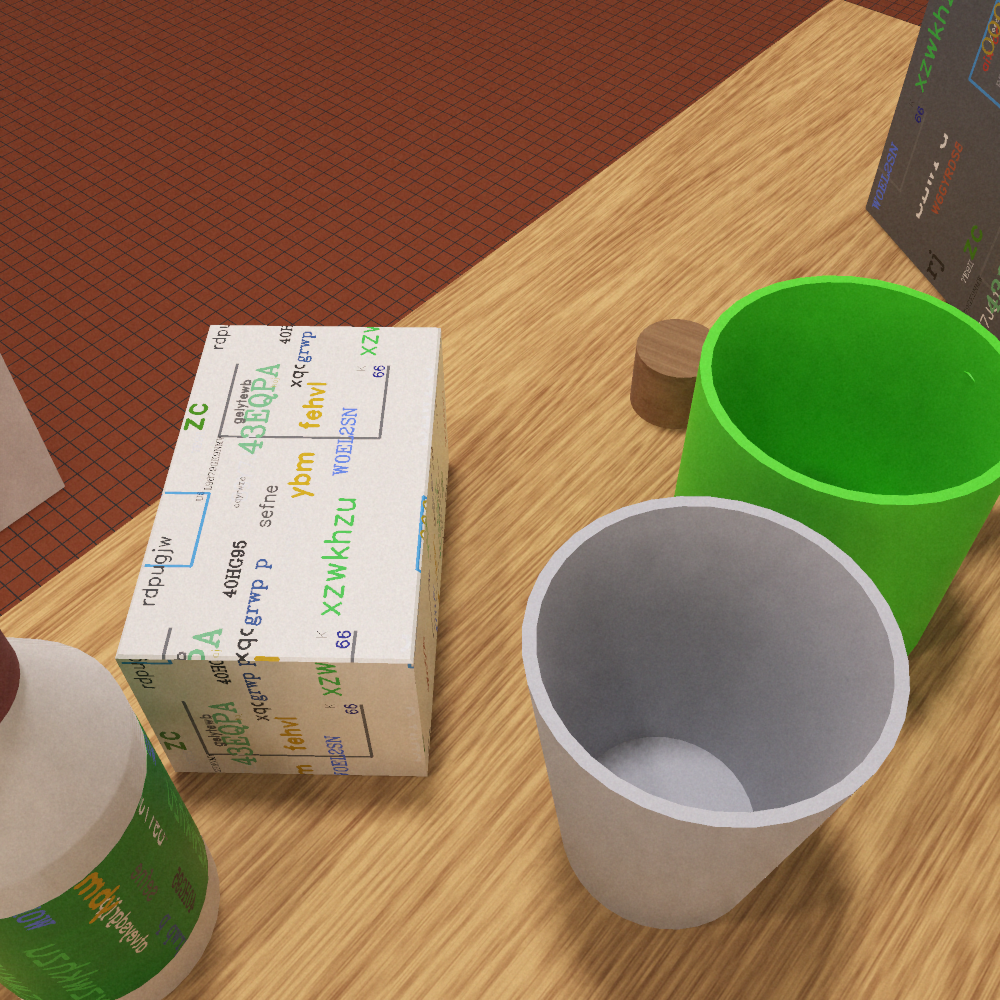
The cylinder at <667, 371> and the spot at <289, 575>: which is further from the camera? Reply in plain English.
The cylinder at <667, 371> sits farther back.
Tell me how far it is between the cup at <704, 698> and the box at <298, 556>. Reply in plain English.
I get 116 mm.
Give me the range from the camera to the box at <298, 556>. Reply in plain English.
Maybe 279 mm.
In the actual world, the spot at <646, 671> is how far from the cylinder at <667, 371>? Reply in plain English.
The distance is about 127 mm.
Tell me if the spot at <378, 108> is beyond 1000 mm from the camera.
Yes.
Identify the one closer to the camera: the spot at <124, 561> or the cup at <704, 698>. Reply in plain English.
Closer: the cup at <704, 698>
